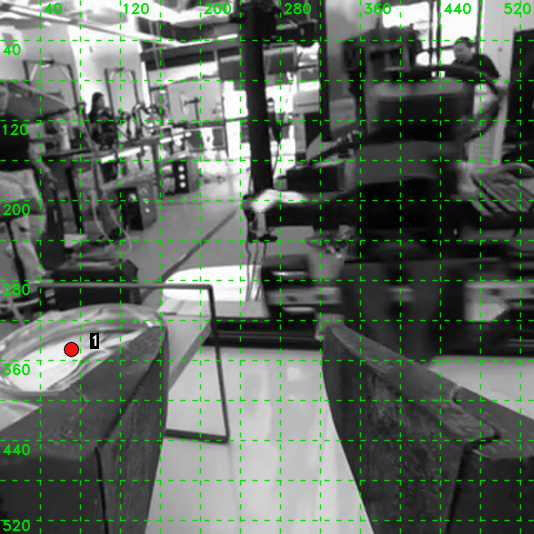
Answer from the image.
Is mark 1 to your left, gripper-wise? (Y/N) Y
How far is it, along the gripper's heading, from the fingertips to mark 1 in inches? 11 in
